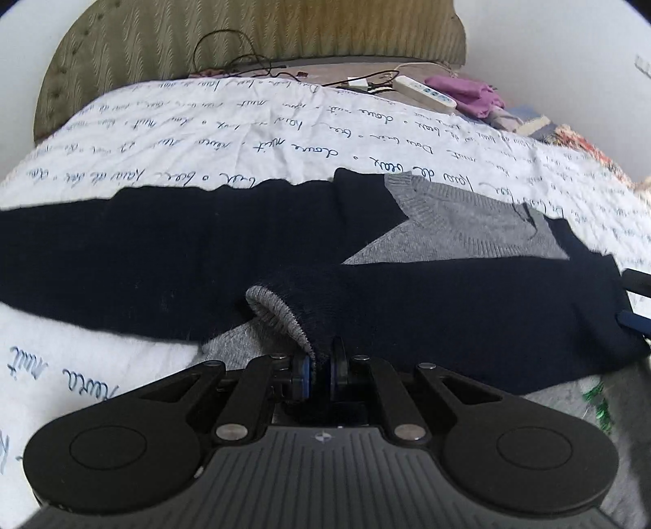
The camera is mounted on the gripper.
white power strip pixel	(423, 92)
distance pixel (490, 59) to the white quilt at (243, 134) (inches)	77
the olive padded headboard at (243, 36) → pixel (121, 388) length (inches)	33
